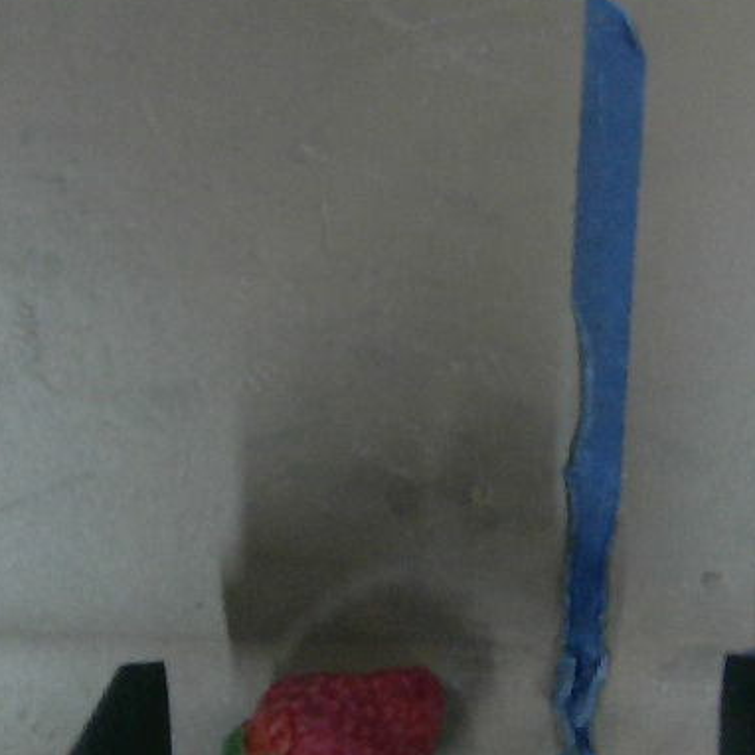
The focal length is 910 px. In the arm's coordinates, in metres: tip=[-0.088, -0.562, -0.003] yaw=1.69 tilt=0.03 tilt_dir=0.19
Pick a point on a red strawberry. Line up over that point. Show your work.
Red strawberry: pixel (335, 750)
Spot straight below the gripper: (441, 687)
Error right in the image ~ -0.018 m
Error up in the image ~ 0.003 m
Image right, in the arm's axes = (cos(yaw), sin(yaw)) = (cos(1.69), sin(1.69)) = (-0.119, 0.993)
Image up, in the arm's axes = (-sin(yaw), cos(yaw)) = (-0.993, -0.119)
Move = error right * image right + error up * image up = -0.018 * (-0.119, 0.993) + 0.003 * (-0.993, -0.119) = (-0.001, -0.018) m
Target = tip + move = (-0.088, -0.562) + (-0.001, -0.018) = (-0.089, -0.580) m
Distance to move = sqrt((-0.001)**2 + (-0.018)**2) = 0.018 m
Lined up already (within 0.02 m)? 0.018 < 0.02, so yes
